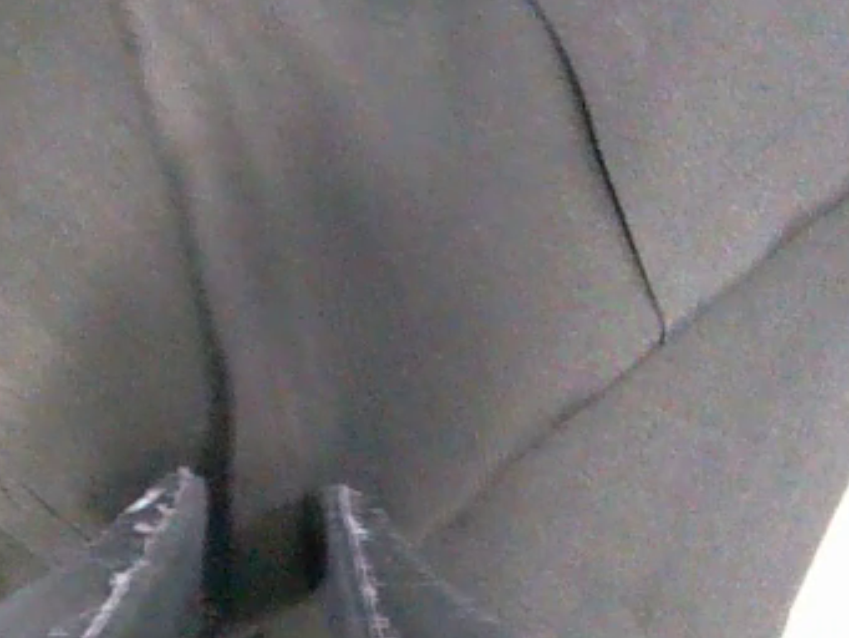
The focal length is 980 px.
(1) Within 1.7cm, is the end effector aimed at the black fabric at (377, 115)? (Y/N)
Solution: N.
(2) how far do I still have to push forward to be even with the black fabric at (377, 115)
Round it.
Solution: 6cm.
